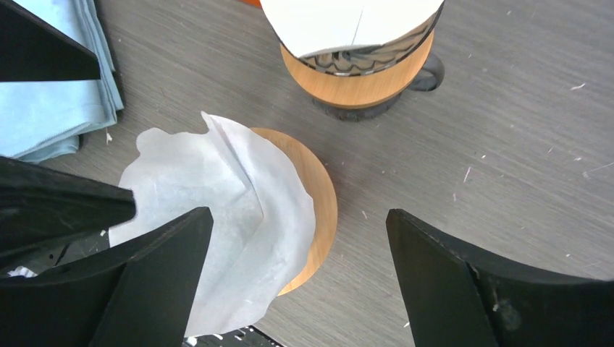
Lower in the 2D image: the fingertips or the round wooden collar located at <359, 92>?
the fingertips

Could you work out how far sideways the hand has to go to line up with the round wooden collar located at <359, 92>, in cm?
right by 4.7 centimeters

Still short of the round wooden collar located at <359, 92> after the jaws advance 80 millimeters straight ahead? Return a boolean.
true

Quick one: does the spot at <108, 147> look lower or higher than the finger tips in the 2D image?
higher

